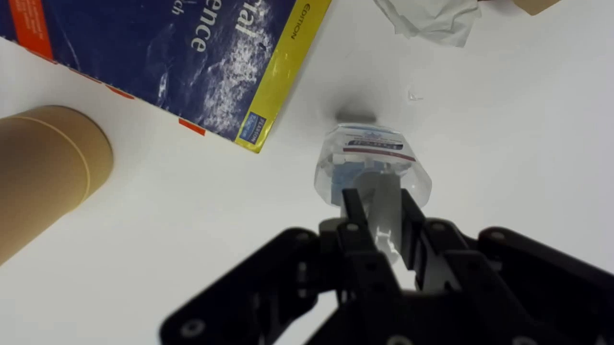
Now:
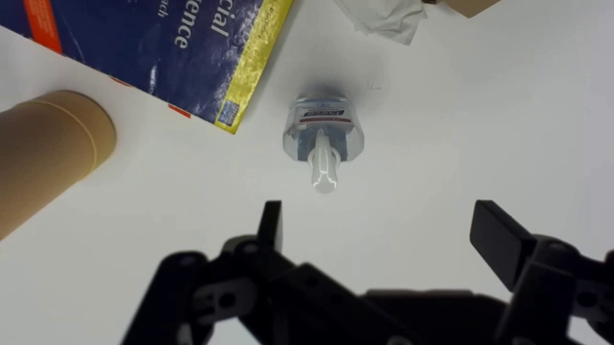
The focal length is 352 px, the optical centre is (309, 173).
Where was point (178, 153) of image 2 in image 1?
[186, 177]
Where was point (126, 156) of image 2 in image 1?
[125, 182]
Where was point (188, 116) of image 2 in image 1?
[202, 132]
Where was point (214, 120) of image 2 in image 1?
[234, 137]
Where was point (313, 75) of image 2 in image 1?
[347, 85]
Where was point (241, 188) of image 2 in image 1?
[259, 217]
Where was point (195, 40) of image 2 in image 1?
[215, 43]
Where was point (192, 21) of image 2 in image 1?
[212, 19]
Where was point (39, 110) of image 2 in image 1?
[22, 127]
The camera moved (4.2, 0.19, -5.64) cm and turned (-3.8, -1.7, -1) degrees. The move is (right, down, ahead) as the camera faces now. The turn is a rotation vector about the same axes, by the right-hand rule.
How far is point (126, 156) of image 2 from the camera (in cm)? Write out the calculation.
In image 1: (125, 182)
Lens distortion: small
With the camera's turn undone = (125, 182) rotated by (3.8, 1.7, 1) degrees = (138, 156)
Parallax in x = 138 - 126 = 12 px
Pixels from centre = 138 - 309 = -171 px
Depth = (focal length * move right - pixels from centre * move ahead) / parallax = (352 * 4.2 - (-171) * (-5.64)) / 12 = (1478.4 - 964.44) / 12 = 513.96 / 12 = 42.8 cm
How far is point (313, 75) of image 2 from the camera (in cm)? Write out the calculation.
In image 1: (347, 85)
Lens distortion: small
With the camera's turn undone = (347, 85) rotated by (3.8, 1.7, 1) degrees = (360, 60)
Parallax in x = 360 - 313 = 47 px
Pixels from centre = 360 - 309 = 51 px
Depth = (focal length * move right - pixels from centre * move ahead) / parallax = (352 * 4.2 - 51 * (-5.64)) / 47 = (1478.4 - (-287.64)) / 47 = 1766.04 / 47 = 37.6 cm
